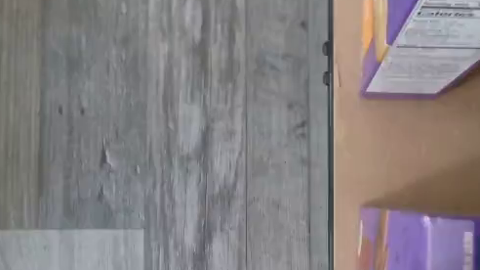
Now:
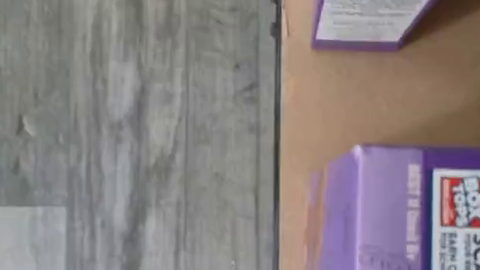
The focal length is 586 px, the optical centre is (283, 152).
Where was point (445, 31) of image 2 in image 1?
[477, 81]
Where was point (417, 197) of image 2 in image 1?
[470, 255]
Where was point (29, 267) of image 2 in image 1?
out of view
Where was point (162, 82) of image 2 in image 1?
[224, 121]
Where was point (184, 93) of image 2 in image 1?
[244, 130]
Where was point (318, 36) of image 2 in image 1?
[368, 90]
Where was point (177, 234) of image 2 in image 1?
[239, 254]
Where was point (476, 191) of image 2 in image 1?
out of view
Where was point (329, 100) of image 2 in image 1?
[376, 141]
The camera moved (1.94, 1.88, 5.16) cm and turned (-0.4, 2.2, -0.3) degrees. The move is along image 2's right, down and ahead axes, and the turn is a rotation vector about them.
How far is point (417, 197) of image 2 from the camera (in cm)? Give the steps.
Match in image 1: (470, 255)
Lens distortion: small
Without the rotation = (470, 255) rotated by (0.4, -2.2, 0.3) degrees = (445, 251)
Shift in y = 251 - 197 = 54 px
Pixels from centre = 251 - 152 = 99 px
Depth = (focal length * move down - pixels from centre * move ahead) / shift = (586 * 1.88 - 99 * 5.16) / 54 = (1101.68 - 510.84) / 54 = 590.84 / 54 = 10.9 cm
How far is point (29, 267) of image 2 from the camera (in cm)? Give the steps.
Match in image 1: out of view, so can't triangulate
Depth by eye: about 37.9 cm
